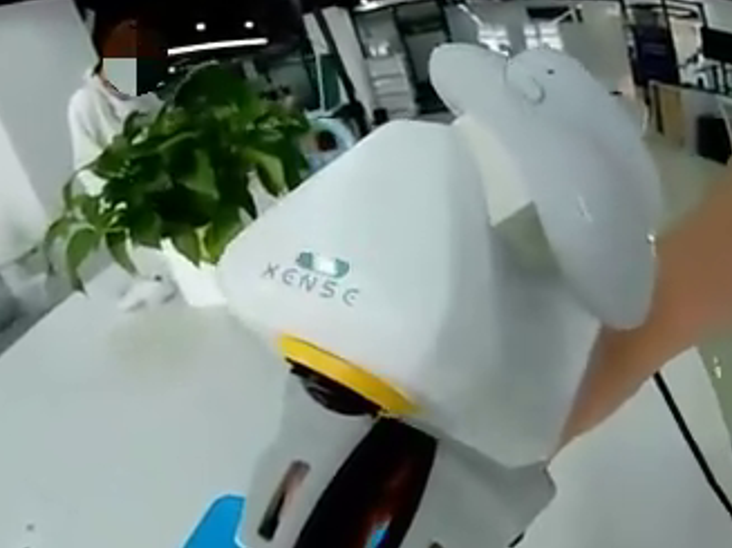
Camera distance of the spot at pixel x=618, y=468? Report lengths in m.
0.300
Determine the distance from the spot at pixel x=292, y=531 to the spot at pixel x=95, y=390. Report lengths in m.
0.534
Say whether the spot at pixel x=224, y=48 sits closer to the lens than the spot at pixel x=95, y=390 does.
no
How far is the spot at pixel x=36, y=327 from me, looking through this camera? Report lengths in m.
0.838
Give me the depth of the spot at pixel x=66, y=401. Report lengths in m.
0.538
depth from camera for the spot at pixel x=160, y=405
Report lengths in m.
0.478
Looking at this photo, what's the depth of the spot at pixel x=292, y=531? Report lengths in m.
0.131
